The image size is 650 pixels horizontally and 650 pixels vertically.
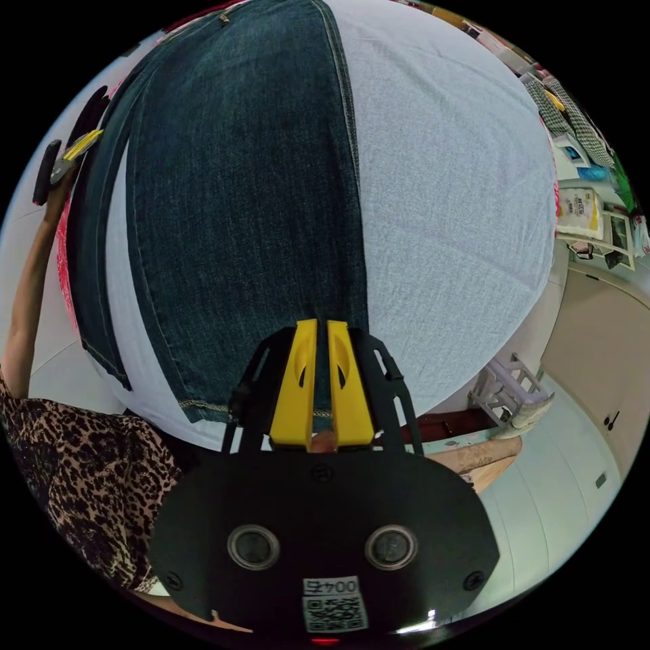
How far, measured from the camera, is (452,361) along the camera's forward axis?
0.173 m

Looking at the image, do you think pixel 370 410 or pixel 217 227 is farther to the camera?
pixel 217 227

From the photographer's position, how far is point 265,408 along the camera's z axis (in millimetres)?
69

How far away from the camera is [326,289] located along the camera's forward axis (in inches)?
5.94

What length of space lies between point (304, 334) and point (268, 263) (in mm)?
79

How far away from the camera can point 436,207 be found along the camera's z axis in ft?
0.383

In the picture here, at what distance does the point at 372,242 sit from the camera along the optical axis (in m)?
0.136

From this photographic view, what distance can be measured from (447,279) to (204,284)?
0.742 ft

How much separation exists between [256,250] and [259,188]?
0.053m

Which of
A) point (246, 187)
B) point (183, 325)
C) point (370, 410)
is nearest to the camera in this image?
point (370, 410)

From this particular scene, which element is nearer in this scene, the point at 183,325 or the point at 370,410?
the point at 370,410

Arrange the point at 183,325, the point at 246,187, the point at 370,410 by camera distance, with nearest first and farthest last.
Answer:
the point at 370,410
the point at 246,187
the point at 183,325

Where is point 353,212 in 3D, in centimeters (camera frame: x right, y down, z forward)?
(2.1, -8.6, 11.8)

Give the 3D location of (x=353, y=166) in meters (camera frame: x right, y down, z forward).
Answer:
(0.021, -0.120, 0.103)

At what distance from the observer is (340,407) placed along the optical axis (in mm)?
70

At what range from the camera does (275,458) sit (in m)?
0.048

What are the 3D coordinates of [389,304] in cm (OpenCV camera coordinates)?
(5.7, -2.5, 15.5)

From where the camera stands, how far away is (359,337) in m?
0.104

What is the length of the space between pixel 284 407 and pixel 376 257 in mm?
128

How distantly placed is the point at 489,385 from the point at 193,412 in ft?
5.604

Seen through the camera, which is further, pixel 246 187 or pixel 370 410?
pixel 246 187

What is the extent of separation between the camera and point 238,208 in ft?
0.418

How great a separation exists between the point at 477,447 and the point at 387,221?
1507 mm
